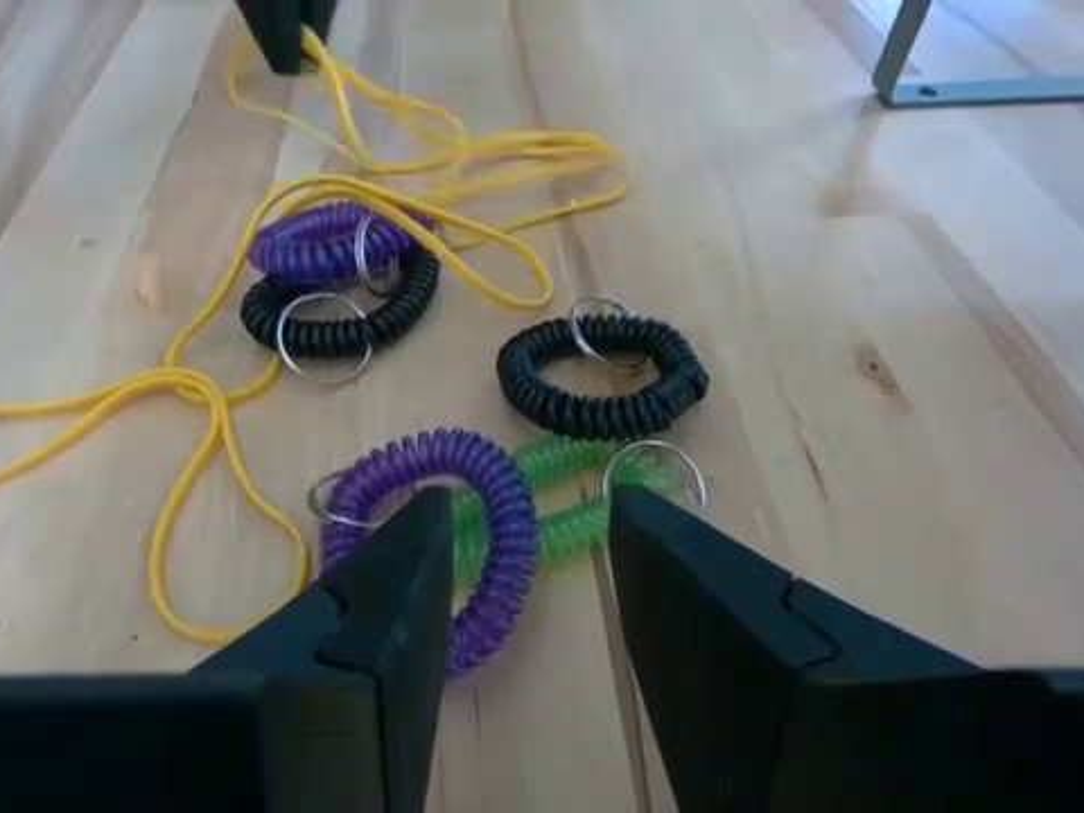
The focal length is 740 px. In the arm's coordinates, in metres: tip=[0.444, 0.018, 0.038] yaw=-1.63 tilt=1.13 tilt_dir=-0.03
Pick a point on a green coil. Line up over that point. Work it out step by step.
Green coil: at (574, 488)
Where the gripper would land: (547, 669)
Gap right in the picture ≈ 0.009 m
Gap up in the picture ≈ 0.041 m
Picture right, in the arm's axes = (cos(yaw), sin(yaw)) = (cos(-1.63), sin(-1.63)) = (-0.059, -0.998)
Picture up, in the arm's axes = (-sin(yaw), cos(yaw)) = (0.998, -0.059)
Move = gap right * picture right + gap up * picture up = 0.009 * (-0.059, -0.998) + 0.041 * (0.998, -0.059) = (0.040, -0.011) m
New position = tip + move = (0.444, 0.018) + (0.040, -0.011) = (0.484, 0.007) m
Length of the move = sqrt(0.040^2 + (-0.011)^2) = 0.041 m
Lined up already (within 0.02 m)? 0.041 >= 0.02, so no
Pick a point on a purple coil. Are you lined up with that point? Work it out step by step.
Purple coil: at (506, 534)
Where the gripper would land: (547, 669)
Gap right in the picture ≈ -0.007 m
Gap up in the picture ≈ 0.020 m
Picture right, in the arm's axes = (cos(yaw), sin(yaw)) = (cos(-1.63), sin(-1.63)) = (-0.059, -0.998)
Picture up, in the arm's axes = (-sin(yaw), cos(yaw)) = (0.998, -0.059)
Move = gap right * picture right + gap up * picture up = -0.007 * (-0.059, -0.998) + 0.020 * (0.998, -0.059) = (0.020, 0.006) m
New position = tip + move = (0.444, 0.018) + (0.020, 0.006) = (0.464, 0.024) m
Length of the move = sqrt(0.020^2 + 0.006^2) = 0.021 m
Lined up (within 0.02 m)? 0.021 >= 0.02, so no
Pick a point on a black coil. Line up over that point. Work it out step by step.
Black coil: at (599, 376)
Where the gripper would land: (547, 669)
Gap right in the picture ≈ 0.018 m
Gap up in the picture ≈ 0.077 m
Picture right, in the arm's axes = (cos(yaw), sin(yaw)) = (cos(-1.63), sin(-1.63)) = (-0.059, -0.998)
Picture up, in the arm's axes = (-sin(yaw), cos(yaw)) = (0.998, -0.059)
Move = gap right * picture right + gap up * picture up = 0.018 * (-0.059, -0.998) + 0.077 * (0.998, -0.059) = (0.076, -0.023) m
New position = tip + move = (0.444, 0.018) + (0.076, -0.023) = (0.520, -0.005) m
Length of the move = sqrt(0.076^2 + (-0.023)^2) = 0.079 m
Lined up already (within 0.02 m)? 0.079 >= 0.02, so no
